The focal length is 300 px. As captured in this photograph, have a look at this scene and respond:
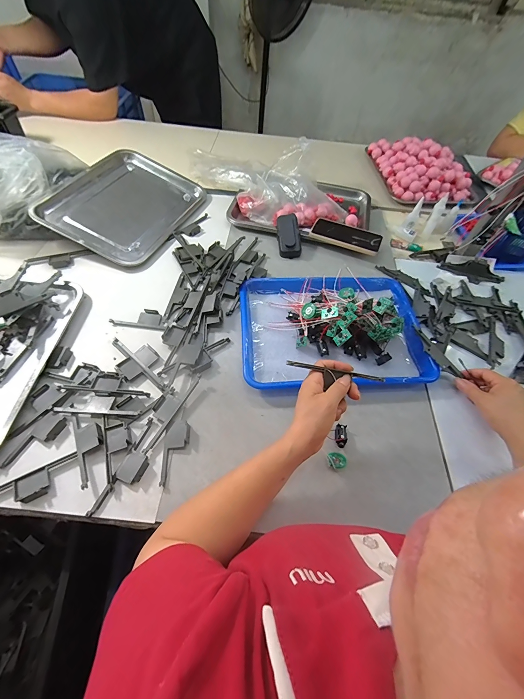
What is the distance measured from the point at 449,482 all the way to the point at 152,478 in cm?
41.7

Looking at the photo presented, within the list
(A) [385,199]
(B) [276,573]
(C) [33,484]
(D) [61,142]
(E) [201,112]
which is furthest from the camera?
(E) [201,112]

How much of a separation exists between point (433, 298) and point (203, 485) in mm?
581

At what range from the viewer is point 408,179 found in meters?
0.860

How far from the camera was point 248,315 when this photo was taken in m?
0.563

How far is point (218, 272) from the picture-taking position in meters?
0.614

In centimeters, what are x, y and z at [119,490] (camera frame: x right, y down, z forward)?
(-19.2, 19.0, 40.1)

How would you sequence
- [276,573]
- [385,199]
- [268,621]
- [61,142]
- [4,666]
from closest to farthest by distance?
[268,621] < [276,573] < [4,666] < [385,199] < [61,142]

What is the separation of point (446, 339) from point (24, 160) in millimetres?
927

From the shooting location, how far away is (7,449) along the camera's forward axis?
0.420 metres

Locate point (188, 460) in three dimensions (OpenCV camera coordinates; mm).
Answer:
(-106, 160, 427)

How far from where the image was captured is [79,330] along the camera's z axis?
542mm

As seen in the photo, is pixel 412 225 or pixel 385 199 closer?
pixel 412 225

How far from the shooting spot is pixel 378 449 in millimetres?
452

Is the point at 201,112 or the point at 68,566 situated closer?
the point at 68,566

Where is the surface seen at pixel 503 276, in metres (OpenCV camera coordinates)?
(0.563, -0.170, 0.695)

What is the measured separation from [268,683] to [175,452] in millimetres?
321

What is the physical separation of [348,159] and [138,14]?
2.638 ft

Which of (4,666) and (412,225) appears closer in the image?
(4,666)

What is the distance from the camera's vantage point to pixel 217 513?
1.074 feet

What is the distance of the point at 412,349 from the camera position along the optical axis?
0.556 metres

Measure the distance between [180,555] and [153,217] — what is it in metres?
0.727

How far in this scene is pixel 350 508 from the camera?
1.307 feet
